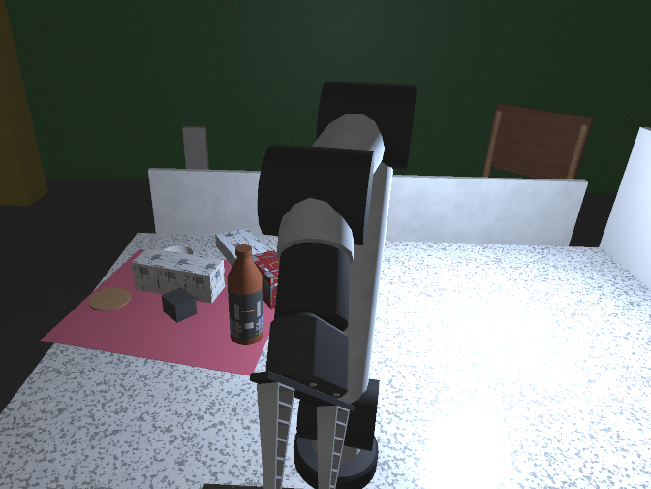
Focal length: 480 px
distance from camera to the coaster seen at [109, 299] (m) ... 1.028
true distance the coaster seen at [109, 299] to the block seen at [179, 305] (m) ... 0.189
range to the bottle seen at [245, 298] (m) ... 0.875
